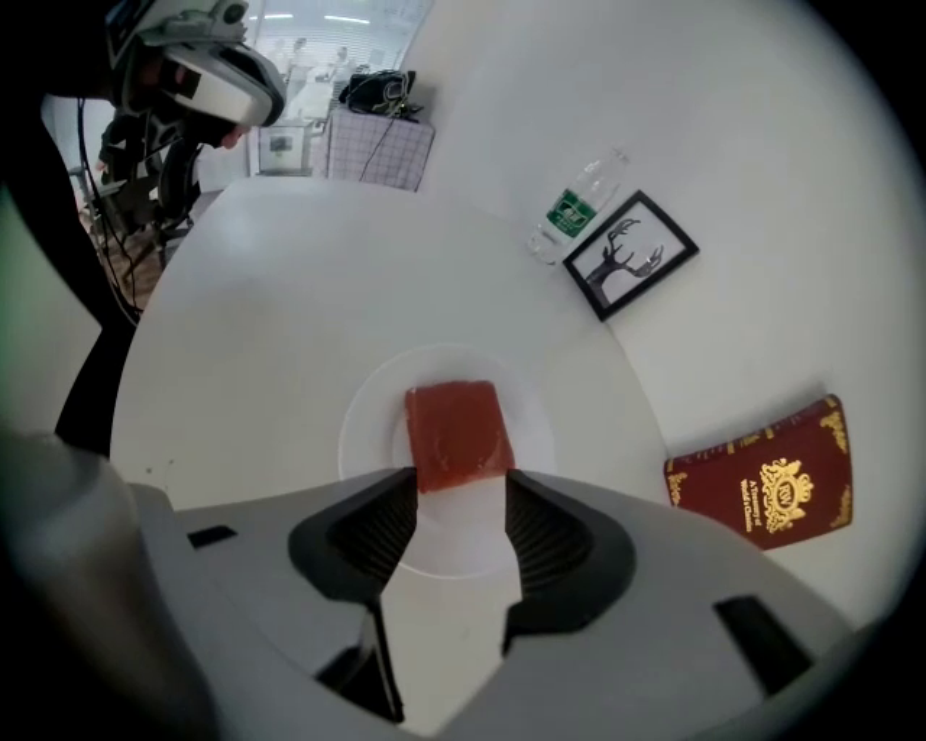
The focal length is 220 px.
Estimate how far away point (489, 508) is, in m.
0.128
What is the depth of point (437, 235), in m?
0.260
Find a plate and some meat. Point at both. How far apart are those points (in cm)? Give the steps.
Plate: at (457, 542), depth ≈ 11.0 cm
Meat: at (457, 436), depth ≈ 12.2 cm
Offset in the image plane ≈ 6.6 cm
Depth offset = 12.2 − 11.0 = 1.2 cm
Total distance = √(offset in the image plane² + depth offset²) = √(6.6² + 1.2²) = 6.7 cm
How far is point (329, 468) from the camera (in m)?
0.106
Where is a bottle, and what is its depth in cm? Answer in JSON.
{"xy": [596, 184], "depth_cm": 23.3}
